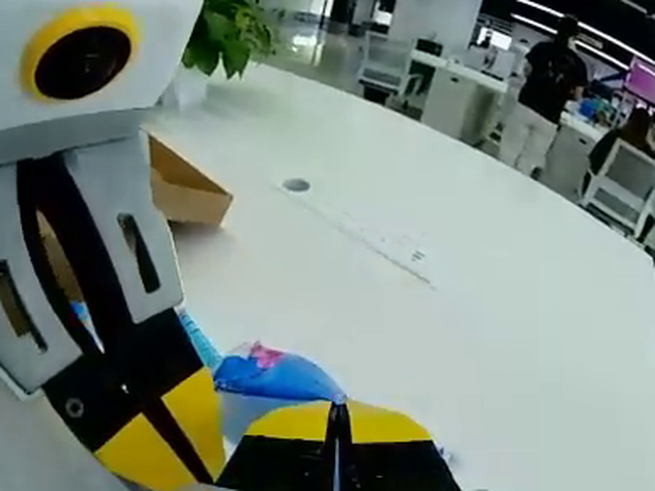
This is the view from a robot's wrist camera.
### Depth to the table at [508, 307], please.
The table at [508, 307] sits about 406mm away.

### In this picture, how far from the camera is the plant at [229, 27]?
About 620mm.

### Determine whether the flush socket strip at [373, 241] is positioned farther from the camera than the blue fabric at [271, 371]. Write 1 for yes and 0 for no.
1

